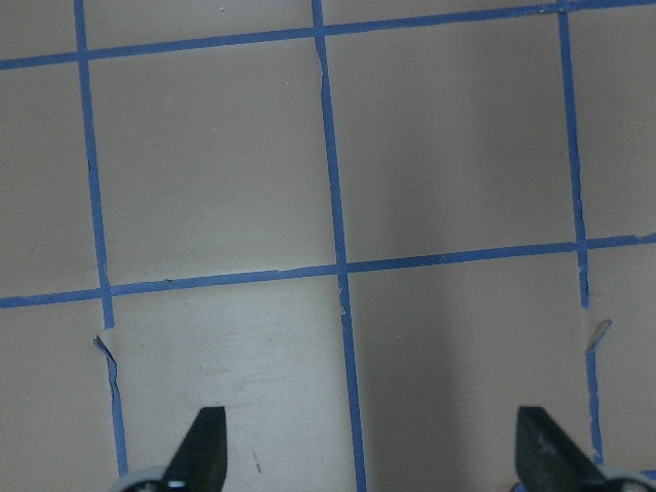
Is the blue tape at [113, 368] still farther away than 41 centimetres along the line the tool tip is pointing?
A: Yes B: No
B
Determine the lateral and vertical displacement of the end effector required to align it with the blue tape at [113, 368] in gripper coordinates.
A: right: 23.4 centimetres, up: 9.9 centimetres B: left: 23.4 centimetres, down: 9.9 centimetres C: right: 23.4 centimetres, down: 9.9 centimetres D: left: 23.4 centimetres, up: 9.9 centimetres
B
